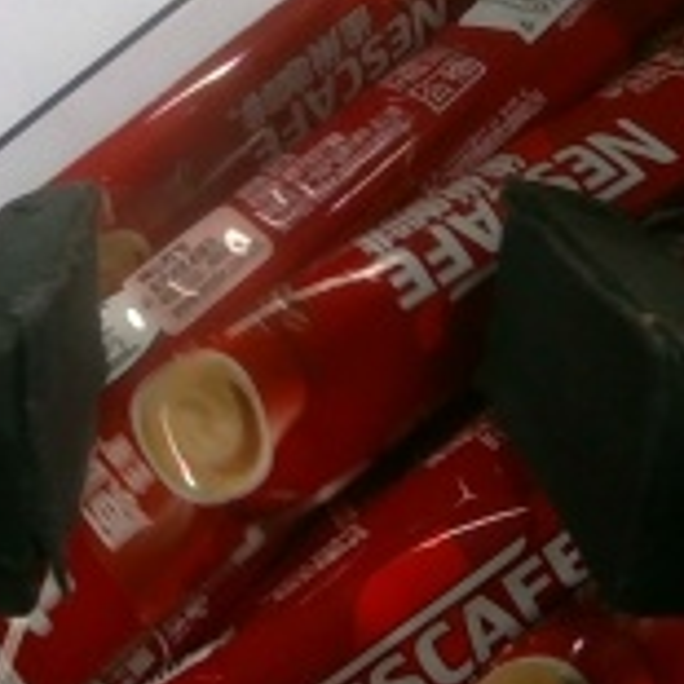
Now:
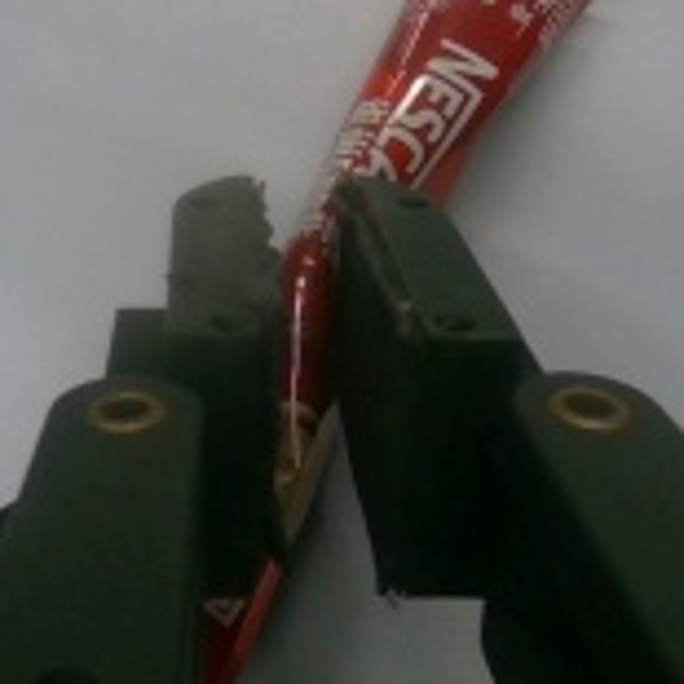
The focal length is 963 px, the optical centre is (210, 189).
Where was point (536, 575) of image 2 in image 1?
on the gripper
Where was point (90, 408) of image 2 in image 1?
on the gripper
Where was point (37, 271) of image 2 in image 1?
out of view
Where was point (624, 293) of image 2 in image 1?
out of view
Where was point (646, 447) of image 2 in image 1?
on the gripper
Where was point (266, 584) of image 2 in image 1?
on the gripper
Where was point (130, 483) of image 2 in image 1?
on the gripper
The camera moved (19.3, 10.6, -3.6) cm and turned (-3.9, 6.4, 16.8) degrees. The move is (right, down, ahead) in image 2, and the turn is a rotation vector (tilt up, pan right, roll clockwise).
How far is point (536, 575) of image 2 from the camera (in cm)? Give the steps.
Match in image 1: it moves with the camera, so can't triangulate
Depth by eye ≈ 6.4 cm
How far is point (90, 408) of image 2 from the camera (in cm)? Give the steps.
Match in image 1: it moves with the camera, so can't triangulate
Depth by eye ≈ 7.0 cm
